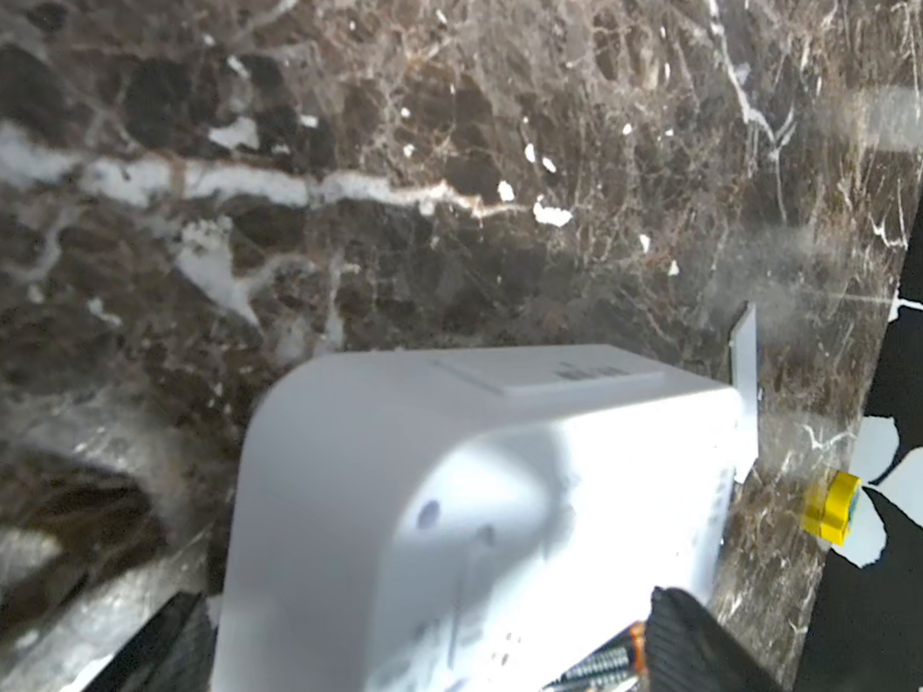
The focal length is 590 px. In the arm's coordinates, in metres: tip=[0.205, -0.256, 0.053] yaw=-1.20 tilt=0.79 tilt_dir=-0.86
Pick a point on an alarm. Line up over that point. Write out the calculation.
Alarm: at (459, 500)
Going straight down, the gripper lands at: (419, 615)
Error right in the picture: about 0.001 m
Error up in the picture: about 0.023 m
Picture right, in the arm's axes = (cos(yaw), sin(yaw)) = (cos(-1.20), sin(-1.20)) = (0.362, -0.932)
Picture up, in the arm's axes = (-sin(yaw), cos(yaw)) = (0.932, 0.362)
Move = error right * picture right + error up * picture up = 0.001 * (0.362, -0.932) + 0.023 * (0.932, 0.362) = (0.022, 0.007) m
New position = tip + move = (0.205, -0.256) + (0.022, 0.007) = (0.227, -0.249) m
Distance to move = sqrt(0.022^2 + 0.007^2) = 0.023 m
Lined up before the move (within 0.02 m)? 0.023 >= 0.02, so no
